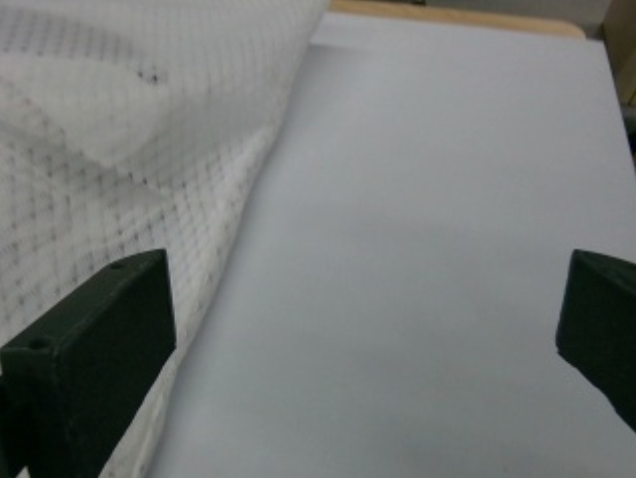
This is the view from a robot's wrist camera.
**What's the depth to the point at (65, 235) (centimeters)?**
17.9 cm or so.

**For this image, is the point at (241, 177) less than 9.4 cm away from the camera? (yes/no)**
no

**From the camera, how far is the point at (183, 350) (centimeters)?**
Somewhere near 15.7 cm.

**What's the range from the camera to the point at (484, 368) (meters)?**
Its depth is about 0.152 m.

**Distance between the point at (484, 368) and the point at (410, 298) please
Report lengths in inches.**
It's about 1.5 in.

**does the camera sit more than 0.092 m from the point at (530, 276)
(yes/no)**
yes

